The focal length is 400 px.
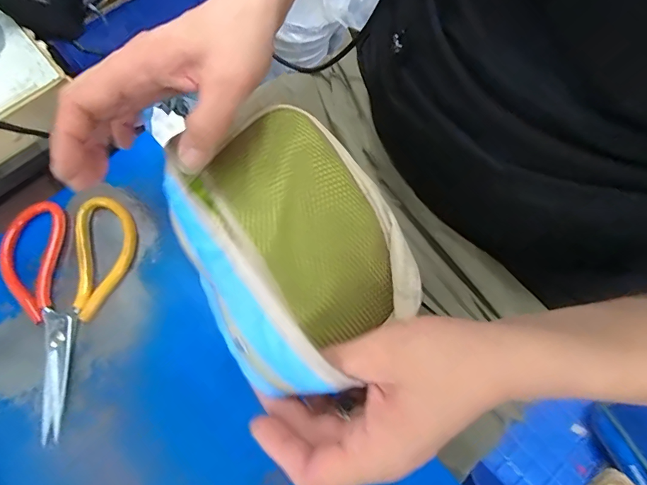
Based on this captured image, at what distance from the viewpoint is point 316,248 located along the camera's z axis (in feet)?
0.891

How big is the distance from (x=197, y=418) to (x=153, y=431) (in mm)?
35

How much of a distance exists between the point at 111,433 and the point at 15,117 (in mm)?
260

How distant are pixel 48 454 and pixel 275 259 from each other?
236 mm

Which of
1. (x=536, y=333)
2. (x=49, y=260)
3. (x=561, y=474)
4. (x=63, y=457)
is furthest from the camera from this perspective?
(x=561, y=474)

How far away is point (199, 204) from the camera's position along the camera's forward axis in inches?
10.32

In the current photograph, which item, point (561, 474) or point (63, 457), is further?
point (561, 474)

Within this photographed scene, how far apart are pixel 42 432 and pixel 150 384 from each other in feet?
0.278

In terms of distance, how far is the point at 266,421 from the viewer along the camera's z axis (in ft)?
0.779

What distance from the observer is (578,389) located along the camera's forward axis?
0.220m

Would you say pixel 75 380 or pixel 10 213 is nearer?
pixel 75 380

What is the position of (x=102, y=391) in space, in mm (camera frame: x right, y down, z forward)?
(-177, 119, 311)

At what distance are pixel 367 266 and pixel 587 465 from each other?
56.3cm

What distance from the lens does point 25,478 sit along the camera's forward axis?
29.2 centimetres

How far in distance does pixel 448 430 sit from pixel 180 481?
21.1 cm

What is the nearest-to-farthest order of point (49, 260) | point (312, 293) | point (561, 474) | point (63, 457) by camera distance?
point (312, 293) < point (63, 457) < point (49, 260) < point (561, 474)

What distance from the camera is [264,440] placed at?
0.228 m

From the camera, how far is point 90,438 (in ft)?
0.981

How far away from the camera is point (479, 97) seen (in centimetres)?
27.5

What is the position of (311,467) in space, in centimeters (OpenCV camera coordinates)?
(-0.7, 11.8, 20.9)

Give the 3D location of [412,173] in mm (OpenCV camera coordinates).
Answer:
(85, -67, 389)

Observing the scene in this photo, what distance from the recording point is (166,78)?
22.9cm
